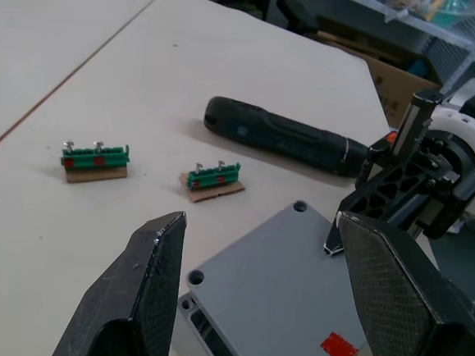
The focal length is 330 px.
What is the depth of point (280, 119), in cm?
31.6
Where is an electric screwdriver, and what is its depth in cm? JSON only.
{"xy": [285, 136], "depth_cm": 31.3}
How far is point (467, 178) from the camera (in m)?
0.174
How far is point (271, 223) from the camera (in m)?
0.179
